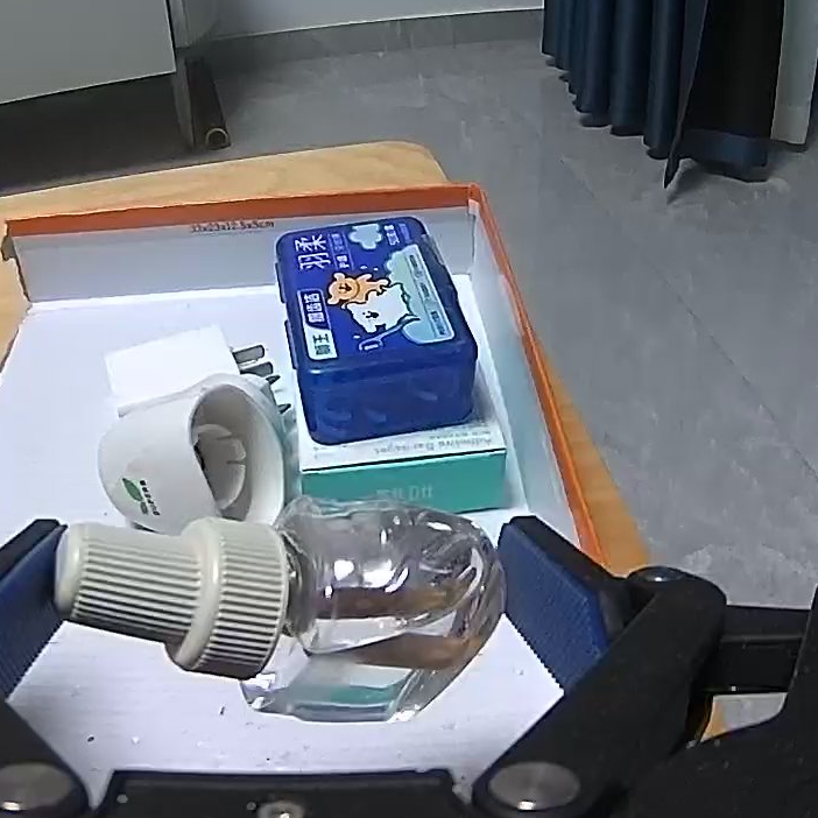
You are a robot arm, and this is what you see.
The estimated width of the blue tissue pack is 5.5 cm.
